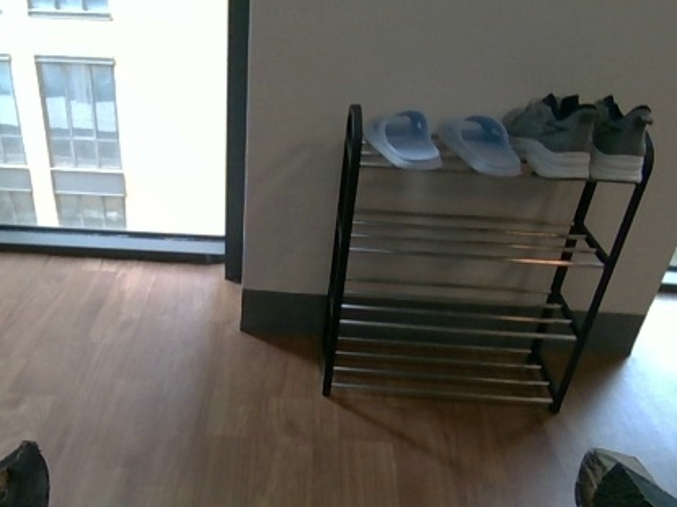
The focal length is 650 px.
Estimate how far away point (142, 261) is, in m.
1.775
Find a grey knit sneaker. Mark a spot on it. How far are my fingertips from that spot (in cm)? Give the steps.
Where the fingertips would meet: at (304, 466), depth ≈ 10.2 cm
Grey knit sneaker: at (550, 131), depth ≈ 107.5 cm
Forward = object depth − fingertip depth = 107.5 − 10.2 = 97.3 cm
Right of the fingertips ≈ 49.6 cm
Down from the fingertips ≈ -35.0 cm
Distance = √(forward² + right² + down²) = √(97.3² + 49.6² + (-35.0)²) = 114.7 cm
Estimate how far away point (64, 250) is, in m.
1.820
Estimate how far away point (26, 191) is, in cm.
188.6
